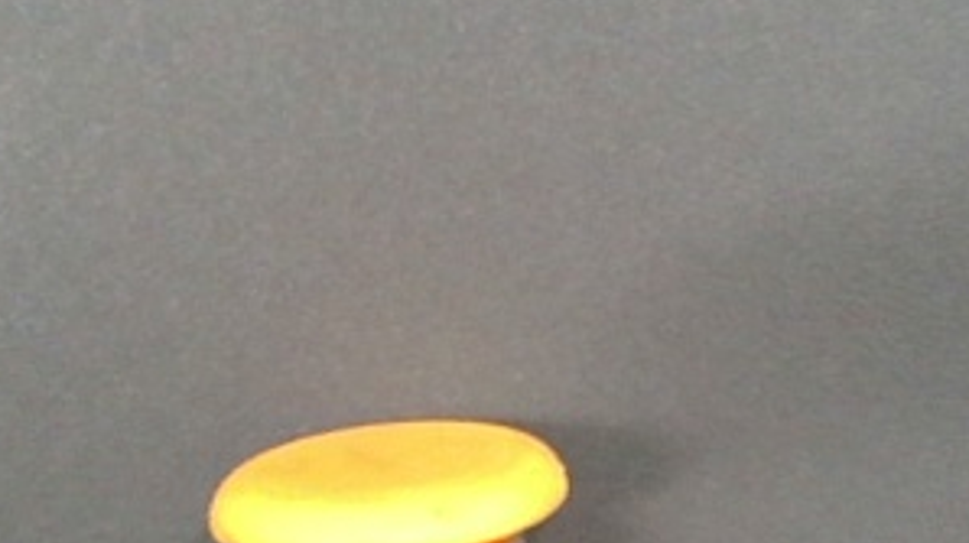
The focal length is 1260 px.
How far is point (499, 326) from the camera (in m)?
0.158
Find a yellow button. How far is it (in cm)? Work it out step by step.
Position in the image: (382, 502)
Edge pixels: (212, 499), (564, 499)
Apparent size = 564 - 212 = 352 px
True size ≈ 3.9 cm
Depth = focal length * true size / apparent size = 1260 * 3.9 / 352 = 14.0 cm
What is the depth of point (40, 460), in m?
0.161
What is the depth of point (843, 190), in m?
0.154
